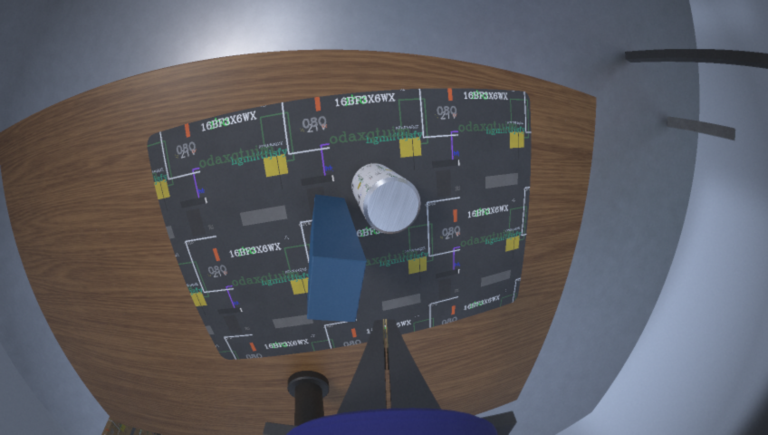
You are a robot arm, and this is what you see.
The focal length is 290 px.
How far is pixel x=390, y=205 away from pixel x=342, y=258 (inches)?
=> 4
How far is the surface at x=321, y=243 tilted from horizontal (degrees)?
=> 90
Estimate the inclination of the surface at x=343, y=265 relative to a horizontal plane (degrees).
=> 1
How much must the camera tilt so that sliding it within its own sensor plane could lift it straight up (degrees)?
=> 68
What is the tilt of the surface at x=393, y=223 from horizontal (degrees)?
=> 0
